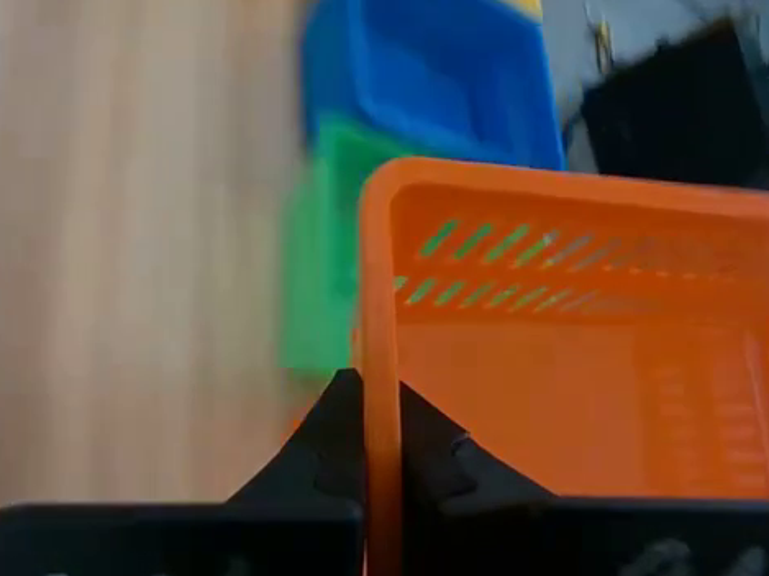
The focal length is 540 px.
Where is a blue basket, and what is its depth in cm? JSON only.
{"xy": [427, 68], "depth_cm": 35.3}
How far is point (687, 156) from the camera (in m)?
1.676
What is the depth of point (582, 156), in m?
1.919
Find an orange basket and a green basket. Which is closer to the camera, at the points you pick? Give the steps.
Orange basket: pixel (645, 353), depth ≈ 16.9 cm
Green basket: pixel (354, 150), depth ≈ 24.2 cm
Compare the depths: 16.9 < 24.2
Answer: orange basket
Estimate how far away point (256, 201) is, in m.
0.272
